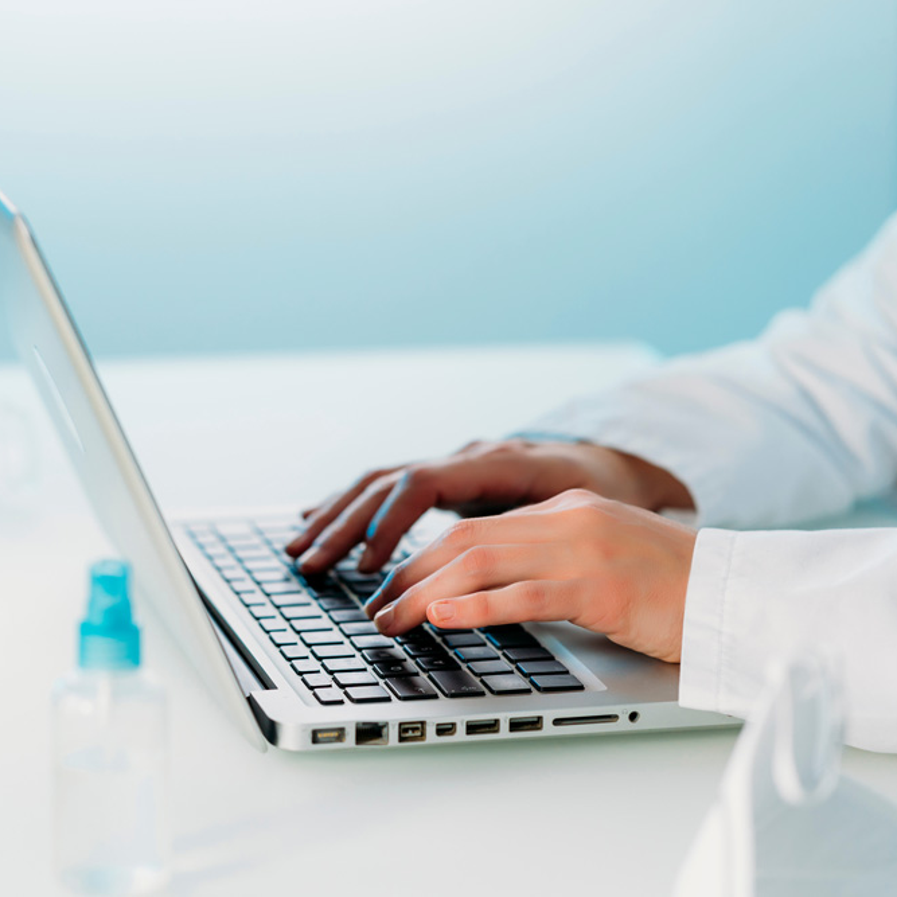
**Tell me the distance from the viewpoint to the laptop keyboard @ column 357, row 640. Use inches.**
Somewhere near 38.4 in.

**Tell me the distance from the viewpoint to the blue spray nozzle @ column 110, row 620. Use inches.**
Somewhere near 29.9 in.

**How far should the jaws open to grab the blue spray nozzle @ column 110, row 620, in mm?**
20 mm wide.

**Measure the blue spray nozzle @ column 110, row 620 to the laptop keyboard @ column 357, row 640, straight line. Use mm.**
It's about 236 mm.

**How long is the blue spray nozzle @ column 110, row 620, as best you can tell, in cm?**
My estimate is 4.0 cm.

